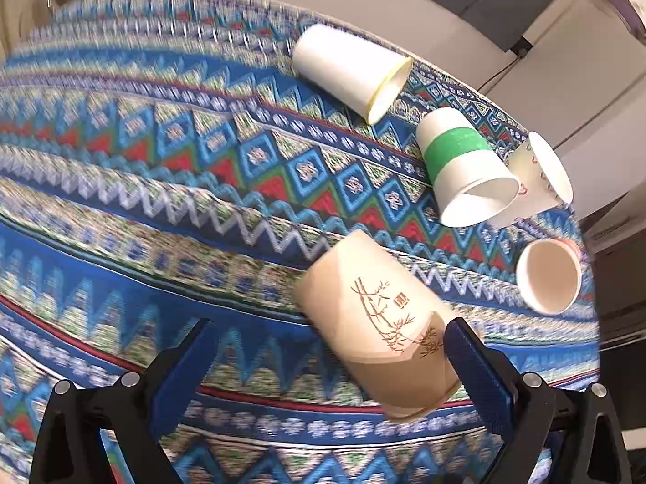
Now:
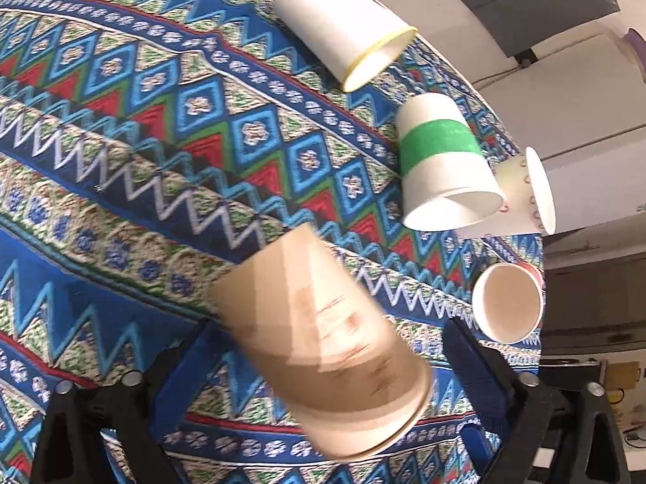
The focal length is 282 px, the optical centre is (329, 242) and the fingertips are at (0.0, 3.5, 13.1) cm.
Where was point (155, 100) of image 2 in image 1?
[222, 155]
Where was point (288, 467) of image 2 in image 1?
[375, 448]
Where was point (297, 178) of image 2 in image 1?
[348, 200]
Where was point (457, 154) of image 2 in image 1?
[469, 154]
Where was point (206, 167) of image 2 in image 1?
[275, 201]
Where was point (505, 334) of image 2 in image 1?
[552, 306]
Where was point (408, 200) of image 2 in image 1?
[440, 202]
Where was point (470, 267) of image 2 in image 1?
[509, 252]
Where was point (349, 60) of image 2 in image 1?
[366, 98]
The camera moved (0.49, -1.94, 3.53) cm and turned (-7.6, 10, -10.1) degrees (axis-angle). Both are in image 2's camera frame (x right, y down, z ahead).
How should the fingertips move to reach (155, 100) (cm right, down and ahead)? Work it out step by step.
Same point in image 1: (222, 155)
Lens distortion: too large to triangulate
Estimated depth ≈ 11.5 cm
Right of the camera ≈ -9.3 cm
Down from the camera ≈ -7.6 cm
Offset = (right, down, depth) − fingertips = (-9.3, -7.6, 11.5) − (0.0, 3.5, 13.1) = (-9.3, -11.1, -1.6) cm
Between the fingers? no
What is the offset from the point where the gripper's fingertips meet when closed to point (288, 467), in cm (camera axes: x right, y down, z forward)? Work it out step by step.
Same point in image 1: (375, 448)
Lens distortion: too large to triangulate
Estimated depth ≈ 12.2 cm
Right of the camera ≈ -2.4 cm
Down from the camera ≈ 13.0 cm
Offset = (right, down, depth) − fingertips = (-2.4, 13.0, 12.2) − (0.0, 3.5, 13.1) = (-2.4, 9.5, -0.9) cm
Between the fingers? no
